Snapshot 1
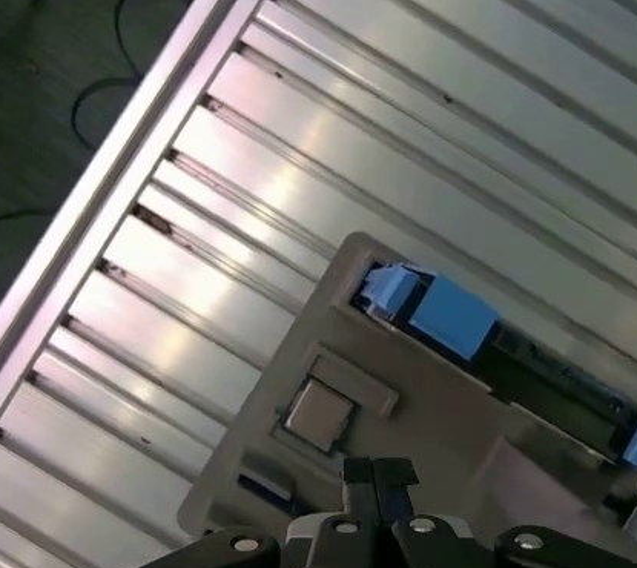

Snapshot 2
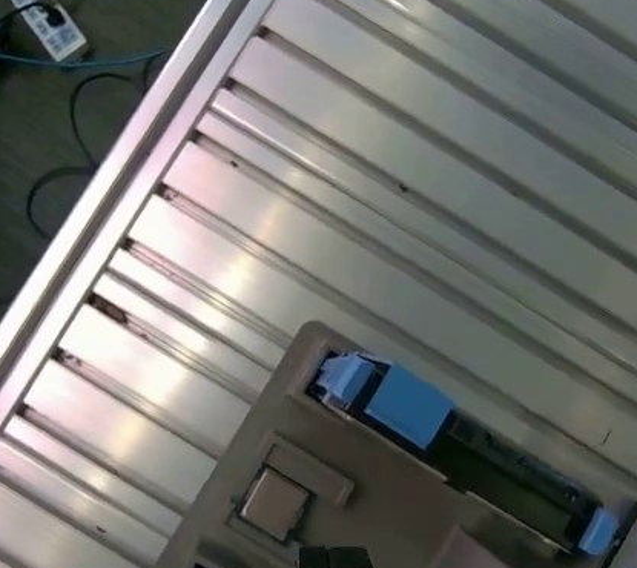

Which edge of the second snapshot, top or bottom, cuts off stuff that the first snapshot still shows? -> Bottom.
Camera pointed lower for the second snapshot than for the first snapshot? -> No.
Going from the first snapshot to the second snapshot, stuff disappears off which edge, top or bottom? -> Bottom.
